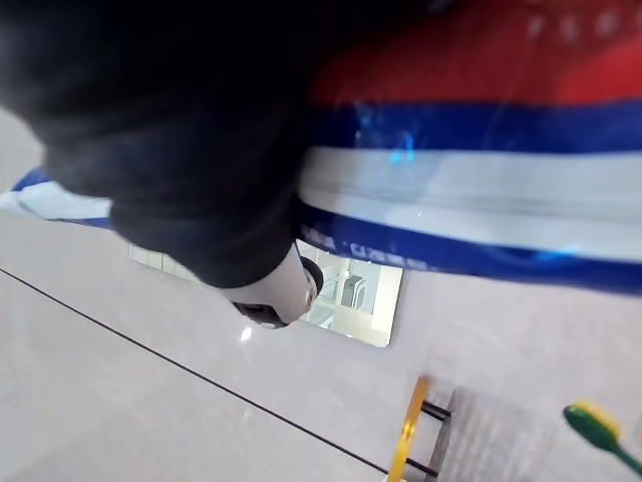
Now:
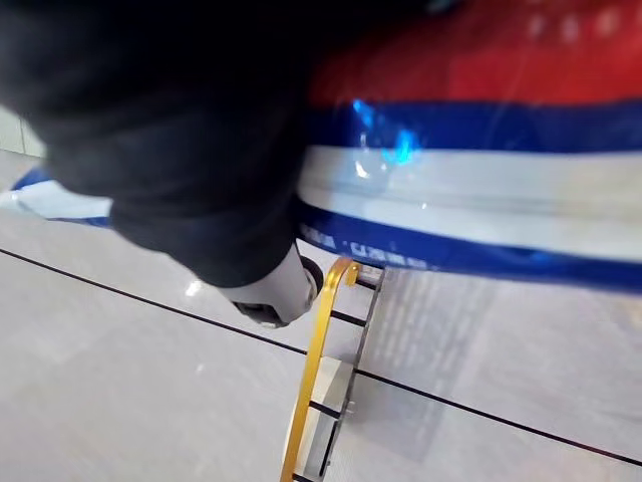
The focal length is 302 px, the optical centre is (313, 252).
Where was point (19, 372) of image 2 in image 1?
[113, 434]
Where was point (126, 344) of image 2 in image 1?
[210, 427]
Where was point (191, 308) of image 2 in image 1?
[269, 406]
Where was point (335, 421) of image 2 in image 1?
out of view
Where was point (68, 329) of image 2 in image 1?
[162, 406]
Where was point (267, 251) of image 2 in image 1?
on the gripper
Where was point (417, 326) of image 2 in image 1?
[478, 459]
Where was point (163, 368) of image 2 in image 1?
[239, 453]
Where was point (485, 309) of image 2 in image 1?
[543, 453]
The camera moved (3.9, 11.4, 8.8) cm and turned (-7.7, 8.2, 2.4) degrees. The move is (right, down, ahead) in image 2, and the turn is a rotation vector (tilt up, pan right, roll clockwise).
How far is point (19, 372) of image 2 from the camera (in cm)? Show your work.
Match in image 1: (113, 434)
Lens distortion: too large to triangulate
Depth ≈ 60.2 cm
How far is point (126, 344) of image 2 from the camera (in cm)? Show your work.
Match in image 1: (210, 427)
Lens distortion: small
With the camera's turn undone = (210, 427) rotated by (7.7, -8.2, -2.4) degrees = (175, 389)
Disparity in x = 175 − 126 = 49 px
Pixels from centre = 175 − 313 = -138 px
Depth = (focal length × move right − pixels from centre × move ahead) ÷ disparity = (302 × 3.9 − (-138) × 8.8) ÷ 49 = (1177.8 − (-1214.4)) ÷ 49 = 2392.2 ÷ 49 = 48.8 cm
